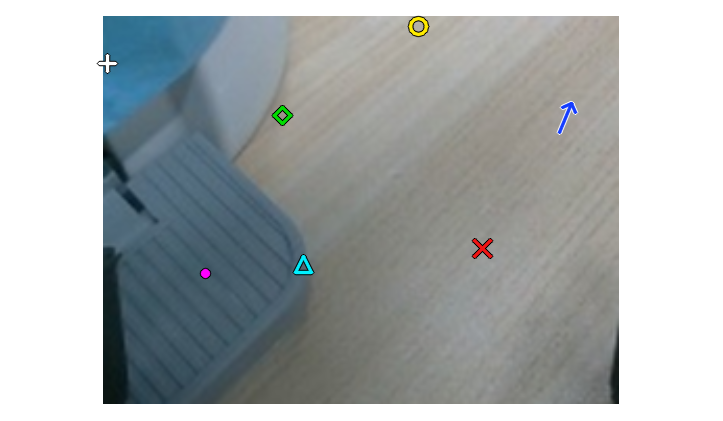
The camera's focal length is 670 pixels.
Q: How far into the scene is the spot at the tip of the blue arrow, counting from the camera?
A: 0.143 m
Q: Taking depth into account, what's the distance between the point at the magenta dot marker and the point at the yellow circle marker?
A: 0.082 m
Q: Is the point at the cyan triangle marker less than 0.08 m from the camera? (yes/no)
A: no
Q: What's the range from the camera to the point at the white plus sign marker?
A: 0.096 m
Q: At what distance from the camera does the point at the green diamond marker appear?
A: 0.149 m
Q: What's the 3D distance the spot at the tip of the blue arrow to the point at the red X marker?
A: 0.040 m
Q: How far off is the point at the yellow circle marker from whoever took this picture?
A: 0.161 m
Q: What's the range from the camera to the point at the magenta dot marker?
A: 0.113 m
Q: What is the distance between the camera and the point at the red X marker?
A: 0.125 m
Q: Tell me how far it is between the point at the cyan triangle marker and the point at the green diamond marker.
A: 0.047 m
